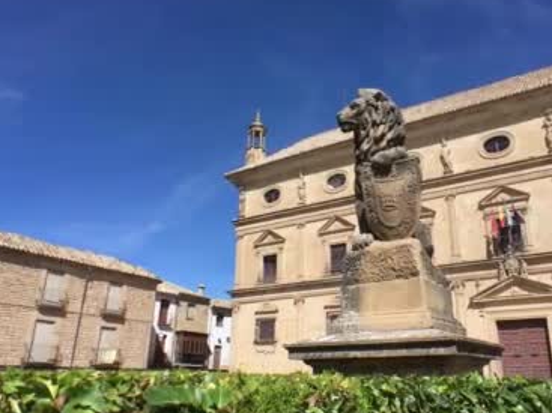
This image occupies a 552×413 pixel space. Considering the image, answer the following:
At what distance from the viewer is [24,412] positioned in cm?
155

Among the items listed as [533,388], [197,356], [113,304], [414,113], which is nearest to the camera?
[533,388]

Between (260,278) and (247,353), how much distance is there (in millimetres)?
3913

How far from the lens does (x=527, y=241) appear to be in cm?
1656

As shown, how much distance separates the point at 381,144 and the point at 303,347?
2.51 meters

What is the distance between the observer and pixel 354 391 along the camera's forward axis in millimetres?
2190

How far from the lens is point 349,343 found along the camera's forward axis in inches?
164

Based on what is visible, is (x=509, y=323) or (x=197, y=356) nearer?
(x=509, y=323)

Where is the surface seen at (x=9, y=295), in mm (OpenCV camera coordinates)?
(-14448, 4916, 26622)

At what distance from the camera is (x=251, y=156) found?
29431mm

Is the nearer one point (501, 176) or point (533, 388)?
point (533, 388)

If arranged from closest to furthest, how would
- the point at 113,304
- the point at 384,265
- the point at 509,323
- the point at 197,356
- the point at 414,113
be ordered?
the point at 384,265 < the point at 509,323 < the point at 414,113 < the point at 113,304 < the point at 197,356

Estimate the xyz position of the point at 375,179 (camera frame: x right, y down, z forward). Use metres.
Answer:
(1.19, -0.32, 5.15)

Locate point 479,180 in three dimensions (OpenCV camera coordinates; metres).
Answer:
(8.96, -1.13, 18.56)

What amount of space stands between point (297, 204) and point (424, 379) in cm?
2175

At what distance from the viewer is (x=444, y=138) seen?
66.3 ft

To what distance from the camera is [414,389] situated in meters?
2.29

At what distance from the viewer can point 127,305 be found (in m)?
31.3

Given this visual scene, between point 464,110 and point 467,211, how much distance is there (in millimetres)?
4743

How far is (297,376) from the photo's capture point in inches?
95.6

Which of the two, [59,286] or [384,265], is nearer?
[384,265]

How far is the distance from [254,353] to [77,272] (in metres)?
13.5

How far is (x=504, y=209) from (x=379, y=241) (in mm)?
14936
